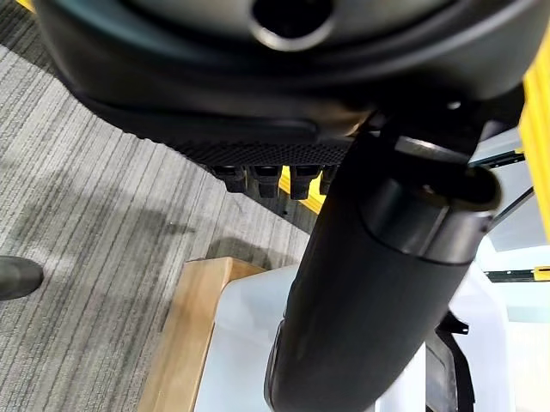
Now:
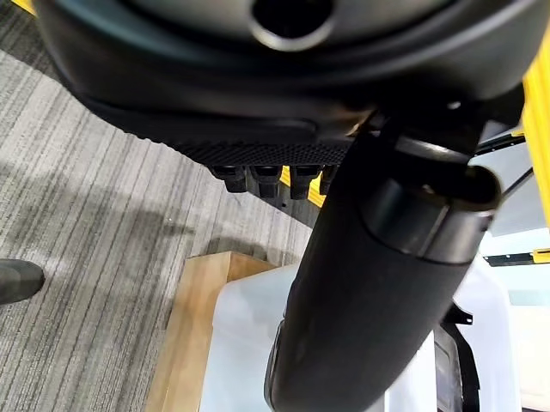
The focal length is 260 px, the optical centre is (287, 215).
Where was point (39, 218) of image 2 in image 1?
[41, 217]
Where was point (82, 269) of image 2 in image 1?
[82, 268]
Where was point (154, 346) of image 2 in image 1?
[148, 348]
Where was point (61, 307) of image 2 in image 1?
[58, 306]
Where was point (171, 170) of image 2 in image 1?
[174, 174]
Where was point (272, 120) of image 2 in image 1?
on the gripper
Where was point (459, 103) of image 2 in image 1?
on the gripper
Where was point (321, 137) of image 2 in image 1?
on the gripper
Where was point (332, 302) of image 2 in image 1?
on the gripper
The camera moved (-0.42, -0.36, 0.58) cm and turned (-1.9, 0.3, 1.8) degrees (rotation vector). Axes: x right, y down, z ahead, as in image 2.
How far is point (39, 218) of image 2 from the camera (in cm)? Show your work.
Match in image 1: (41, 217)
Lens distortion: small
With the camera's turn undone = (41, 217) rotated by (1.9, -0.3, -1.8) degrees = (39, 216)
Shift in y = 216 - 218 = -2 px, too small to triangulate
Estimated depth ≈ 41.5 cm
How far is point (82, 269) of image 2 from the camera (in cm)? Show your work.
Match in image 1: (82, 268)
Lens distortion: small
With the camera's turn undone = (82, 268) rotated by (1.9, -0.3, -1.8) degrees = (83, 266)
Shift in y = 266 - 269 = -3 px, too small to triangulate
Estimated depth ≈ 43.6 cm
